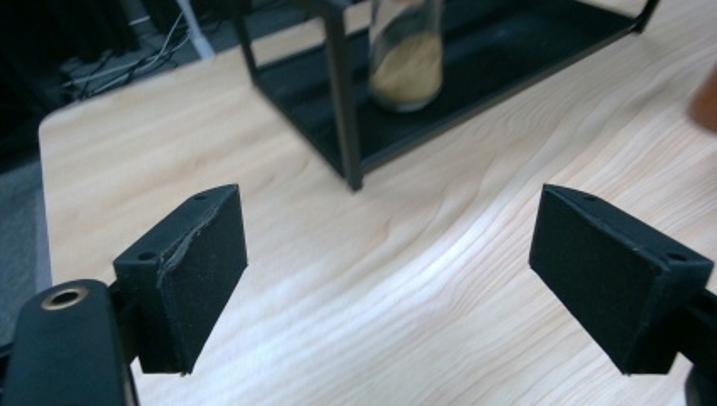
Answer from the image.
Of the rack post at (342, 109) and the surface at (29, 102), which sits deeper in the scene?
the surface at (29, 102)
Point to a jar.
(408, 54)
